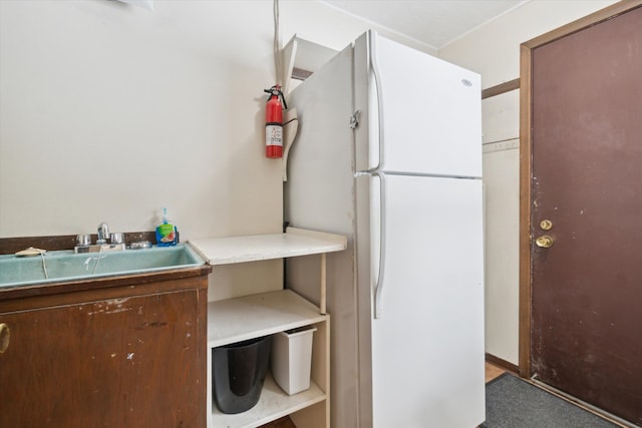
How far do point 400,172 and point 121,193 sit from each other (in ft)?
4.21

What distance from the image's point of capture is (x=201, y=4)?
1498 mm

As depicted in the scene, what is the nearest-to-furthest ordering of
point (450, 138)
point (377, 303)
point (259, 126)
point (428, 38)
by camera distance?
point (377, 303)
point (450, 138)
point (259, 126)
point (428, 38)

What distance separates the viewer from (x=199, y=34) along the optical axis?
1.50 m

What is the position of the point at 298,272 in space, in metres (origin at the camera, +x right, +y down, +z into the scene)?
(-0.13, 0.34, 1.66)

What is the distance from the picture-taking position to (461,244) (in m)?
1.38

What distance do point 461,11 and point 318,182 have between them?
1742 millimetres

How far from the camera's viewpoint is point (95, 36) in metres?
1.28

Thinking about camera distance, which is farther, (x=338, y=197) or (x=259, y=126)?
(x=259, y=126)

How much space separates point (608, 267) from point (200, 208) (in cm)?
228

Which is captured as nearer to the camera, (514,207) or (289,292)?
(289,292)

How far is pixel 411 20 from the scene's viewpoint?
217 centimetres

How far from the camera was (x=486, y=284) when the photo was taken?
2.20 metres

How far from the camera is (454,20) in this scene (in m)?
2.14

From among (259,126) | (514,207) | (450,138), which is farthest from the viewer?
(514,207)

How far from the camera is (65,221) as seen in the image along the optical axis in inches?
48.9

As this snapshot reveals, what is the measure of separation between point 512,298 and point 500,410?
74cm

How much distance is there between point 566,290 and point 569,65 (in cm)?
136

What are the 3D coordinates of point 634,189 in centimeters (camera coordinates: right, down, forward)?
(164, -13, 149)

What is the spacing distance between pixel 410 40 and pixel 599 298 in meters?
2.28

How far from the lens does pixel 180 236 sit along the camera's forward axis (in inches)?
57.6

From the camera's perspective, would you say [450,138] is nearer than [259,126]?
Yes

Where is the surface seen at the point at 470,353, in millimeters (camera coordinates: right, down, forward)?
(750, 697, 1423)
